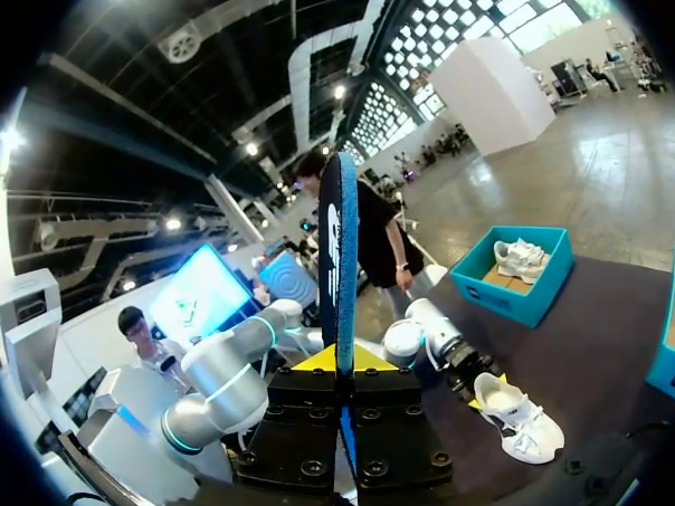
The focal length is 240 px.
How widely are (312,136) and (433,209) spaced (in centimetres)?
505.5

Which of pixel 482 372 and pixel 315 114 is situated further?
pixel 315 114

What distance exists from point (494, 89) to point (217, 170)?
301.79 inches

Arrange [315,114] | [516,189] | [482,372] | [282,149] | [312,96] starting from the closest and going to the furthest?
[482,372], [516,189], [312,96], [315,114], [282,149]

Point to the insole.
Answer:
[339, 254]

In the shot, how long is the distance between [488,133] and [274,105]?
18.959 ft

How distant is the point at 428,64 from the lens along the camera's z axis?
4687 millimetres

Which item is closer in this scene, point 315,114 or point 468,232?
point 468,232

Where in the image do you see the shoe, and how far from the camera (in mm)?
(520, 416), 263 mm

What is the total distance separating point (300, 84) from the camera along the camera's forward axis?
193.47 inches

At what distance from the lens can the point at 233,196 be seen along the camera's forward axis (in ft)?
22.03

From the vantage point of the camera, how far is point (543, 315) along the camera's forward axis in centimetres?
46.9

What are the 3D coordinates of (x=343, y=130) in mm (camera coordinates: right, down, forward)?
(185, -4372, 7552)

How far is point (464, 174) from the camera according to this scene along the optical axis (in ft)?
17.14

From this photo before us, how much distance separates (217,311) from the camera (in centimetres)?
191.7

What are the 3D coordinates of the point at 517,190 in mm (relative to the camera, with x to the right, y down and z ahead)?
(2769, -994, 2752)

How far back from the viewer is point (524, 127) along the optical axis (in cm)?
357.0

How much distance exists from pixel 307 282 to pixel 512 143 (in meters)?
5.71

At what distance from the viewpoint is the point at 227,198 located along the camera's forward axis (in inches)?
241.74
